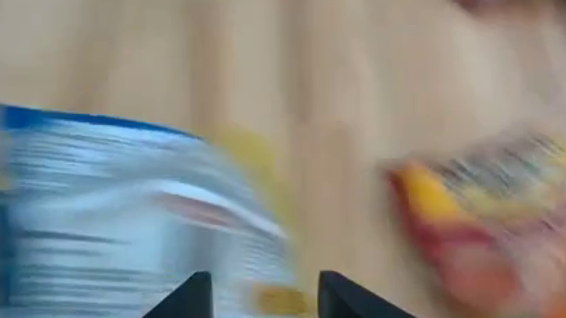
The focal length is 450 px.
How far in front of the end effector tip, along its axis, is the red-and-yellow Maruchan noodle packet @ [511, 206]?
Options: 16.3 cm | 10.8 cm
16.3 cm
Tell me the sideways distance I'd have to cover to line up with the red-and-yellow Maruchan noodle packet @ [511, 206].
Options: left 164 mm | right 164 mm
right 164 mm
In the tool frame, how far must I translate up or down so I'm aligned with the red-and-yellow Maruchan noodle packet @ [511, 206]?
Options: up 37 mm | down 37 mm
down 37 mm
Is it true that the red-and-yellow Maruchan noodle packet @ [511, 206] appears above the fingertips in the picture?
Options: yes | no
yes
